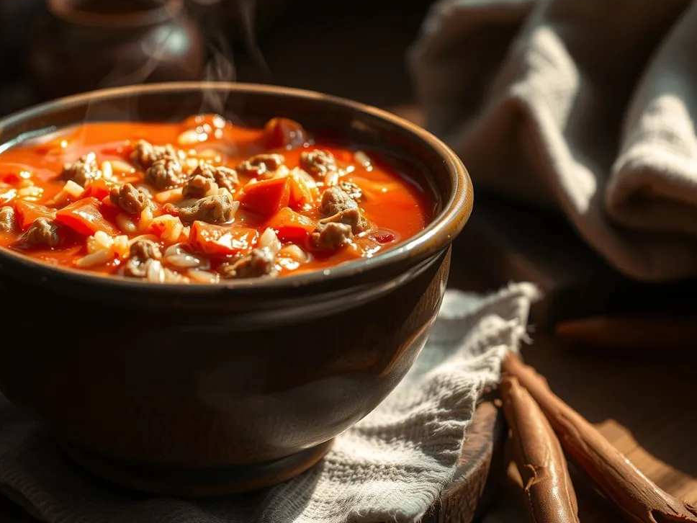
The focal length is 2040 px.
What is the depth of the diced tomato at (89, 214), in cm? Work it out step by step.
Endpoints: (56, 213), (113, 233)
Actual size ≈ 2.2 cm
Apparent size = √((113 - 56)² + (233 - 213)²) = 60 px
Distance = focal length × actual size / apparent size = 2040 × 2.2 / 60 = 74.8 cm
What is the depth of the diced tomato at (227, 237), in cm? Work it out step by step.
Endpoints: (189, 233), (254, 242)
Actual size ≈ 2.3 cm
Apparent size = √((254 - 189)² + (242 - 233)²) = 66 px
Distance = focal length × actual size / apparent size = 2040 × 2.3 / 66 = 71.1 cm
